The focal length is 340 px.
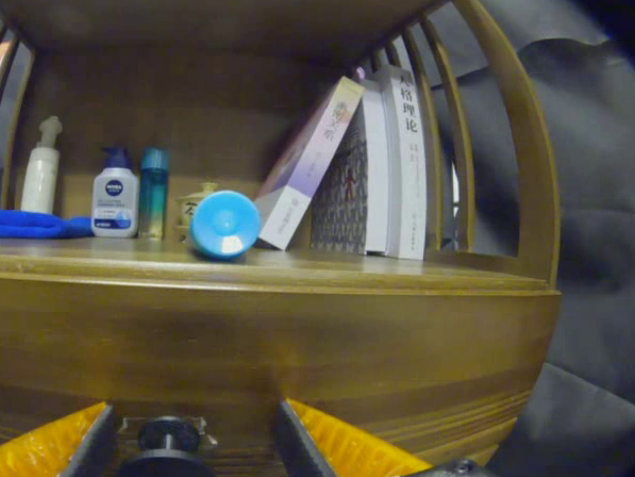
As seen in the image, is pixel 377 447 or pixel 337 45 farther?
pixel 337 45

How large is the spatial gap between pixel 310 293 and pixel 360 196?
26.9cm

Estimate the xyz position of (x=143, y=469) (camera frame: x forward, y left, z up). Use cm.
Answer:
(7.8, 5.1, -8.9)

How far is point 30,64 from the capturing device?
1.073 feet

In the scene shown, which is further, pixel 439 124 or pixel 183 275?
pixel 439 124

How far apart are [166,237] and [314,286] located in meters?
0.342

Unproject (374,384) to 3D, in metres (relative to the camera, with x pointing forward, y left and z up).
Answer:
(0.155, -0.034, -0.079)

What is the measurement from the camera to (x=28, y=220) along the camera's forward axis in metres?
0.253

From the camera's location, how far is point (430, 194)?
14.73 inches

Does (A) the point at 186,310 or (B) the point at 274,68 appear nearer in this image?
(A) the point at 186,310

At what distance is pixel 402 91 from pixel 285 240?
0.261m

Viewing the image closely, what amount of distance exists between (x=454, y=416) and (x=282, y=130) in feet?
1.552

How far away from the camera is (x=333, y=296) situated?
141 mm

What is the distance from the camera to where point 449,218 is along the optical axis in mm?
347

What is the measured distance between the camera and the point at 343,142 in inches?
16.80

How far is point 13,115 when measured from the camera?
0.323 m

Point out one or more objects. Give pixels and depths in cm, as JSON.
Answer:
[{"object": "blue folded cloth", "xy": [17, 223], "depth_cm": 24.7}, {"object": "slim teal bottle", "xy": [153, 190], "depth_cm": 41.0}, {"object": "wooden cabinet", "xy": [179, 356], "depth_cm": 11.9}, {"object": "round blue container", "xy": [222, 223], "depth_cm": 15.1}, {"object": "white pump bottle", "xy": [40, 166], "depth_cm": 33.0}]

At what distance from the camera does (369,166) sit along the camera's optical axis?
0.373 metres
